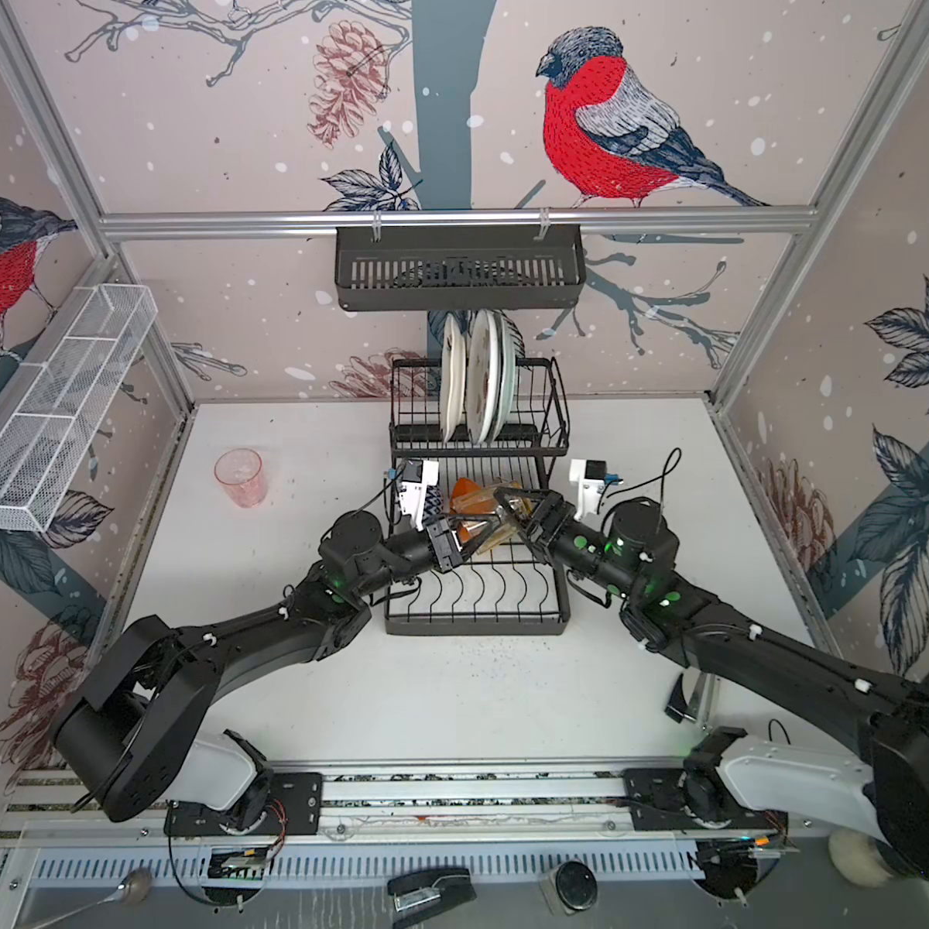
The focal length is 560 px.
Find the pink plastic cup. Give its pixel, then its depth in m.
(243, 473), 1.021 m
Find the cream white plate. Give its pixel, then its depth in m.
(453, 353), 0.762 m
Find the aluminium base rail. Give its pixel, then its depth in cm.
(529, 817), 73.8 cm
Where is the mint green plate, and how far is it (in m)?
(497, 344), 0.768 m
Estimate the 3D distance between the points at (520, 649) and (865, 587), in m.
0.537
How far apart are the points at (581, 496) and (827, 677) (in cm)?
31.1
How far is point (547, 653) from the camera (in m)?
0.880
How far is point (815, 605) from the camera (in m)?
0.979
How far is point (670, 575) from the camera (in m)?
0.647
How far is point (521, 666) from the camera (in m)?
0.867
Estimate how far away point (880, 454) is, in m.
0.819
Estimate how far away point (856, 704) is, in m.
0.455
